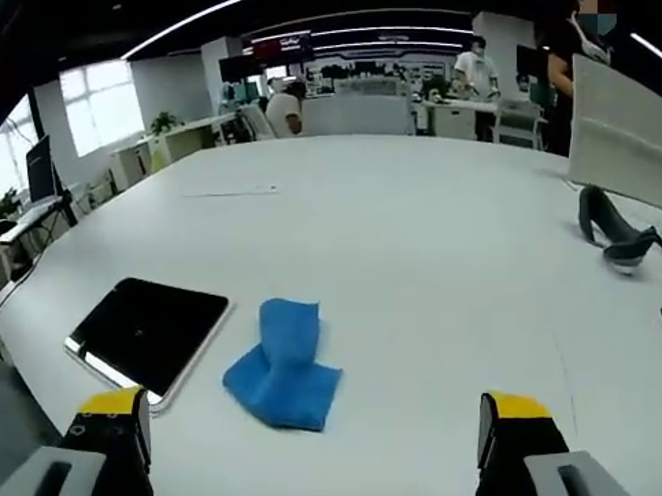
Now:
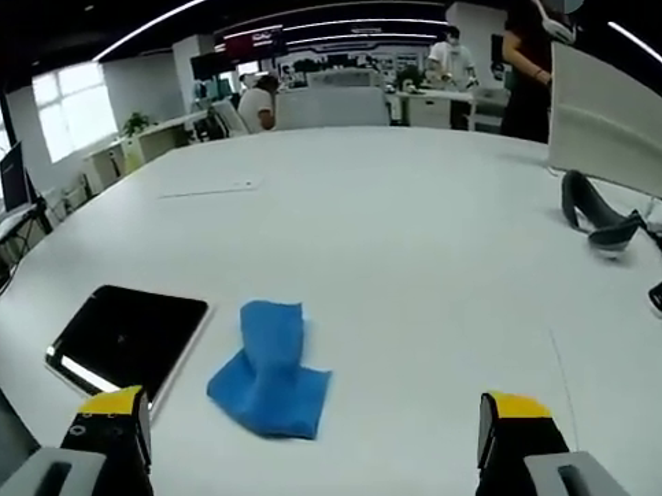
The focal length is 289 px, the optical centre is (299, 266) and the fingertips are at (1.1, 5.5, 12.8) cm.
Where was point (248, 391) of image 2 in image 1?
[262, 383]
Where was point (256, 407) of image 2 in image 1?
[269, 399]
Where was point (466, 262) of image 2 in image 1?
[481, 271]
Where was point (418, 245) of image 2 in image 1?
[435, 253]
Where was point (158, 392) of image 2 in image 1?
[173, 382]
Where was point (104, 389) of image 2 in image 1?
[117, 381]
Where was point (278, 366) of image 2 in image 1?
[292, 361]
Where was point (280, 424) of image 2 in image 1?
[290, 416]
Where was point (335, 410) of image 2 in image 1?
[343, 406]
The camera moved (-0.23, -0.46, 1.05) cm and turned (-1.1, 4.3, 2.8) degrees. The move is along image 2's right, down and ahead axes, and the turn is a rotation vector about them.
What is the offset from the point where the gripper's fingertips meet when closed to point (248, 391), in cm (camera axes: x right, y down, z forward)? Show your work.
Same point in image 1: (262, 383)
Lens distortion: too large to triangulate
Estimated depth ≈ 21.0 cm
Right of the camera ≈ -4.0 cm
Down from the camera ≈ 9.8 cm
From the fingertips = (right, down, depth) − fingertips = (-4.0, 9.8, 21.0) − (1.1, 5.5, 12.8) = (-5.1, 4.3, 8.2) cm
Would the fingertips close on that exact spot? no
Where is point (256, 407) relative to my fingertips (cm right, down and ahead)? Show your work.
Same point in image 1: (269, 399)
Lens distortion: too large to triangulate
Estimated depth ≈ 19.4 cm
Right of the camera ≈ -3.1 cm
Down from the camera ≈ 10.4 cm
From the fingertips = (right, down, depth) − fingertips = (-3.1, 10.4, 19.4) − (1.1, 5.5, 12.8) = (-4.2, 4.9, 6.6) cm
Would the fingertips close on that exact spot? no
